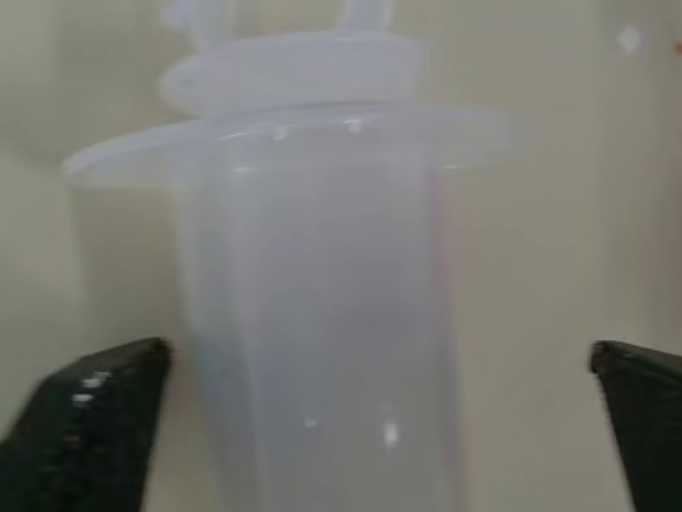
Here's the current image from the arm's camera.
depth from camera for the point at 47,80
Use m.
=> 0.096 meters.
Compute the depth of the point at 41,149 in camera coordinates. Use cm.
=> 9.5 centimeters.
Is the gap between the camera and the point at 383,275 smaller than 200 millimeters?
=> Yep.
